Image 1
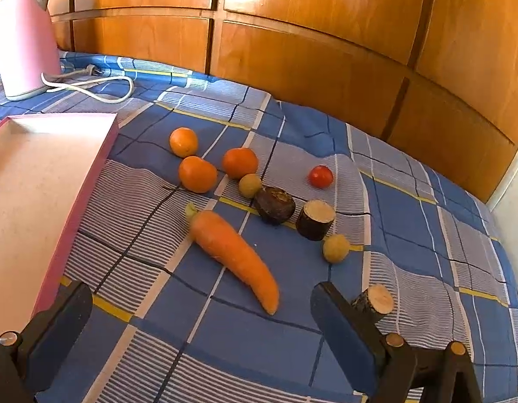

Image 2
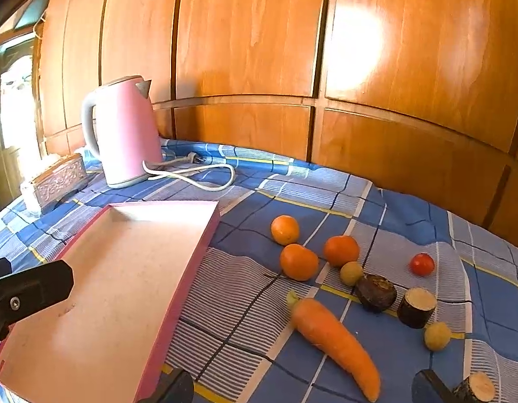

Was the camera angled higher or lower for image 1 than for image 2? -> lower
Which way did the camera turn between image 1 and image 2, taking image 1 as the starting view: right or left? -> left
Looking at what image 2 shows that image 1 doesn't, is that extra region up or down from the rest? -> up
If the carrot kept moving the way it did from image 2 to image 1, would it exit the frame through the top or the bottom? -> the top
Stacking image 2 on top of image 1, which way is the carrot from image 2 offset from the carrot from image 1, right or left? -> right
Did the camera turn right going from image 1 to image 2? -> no
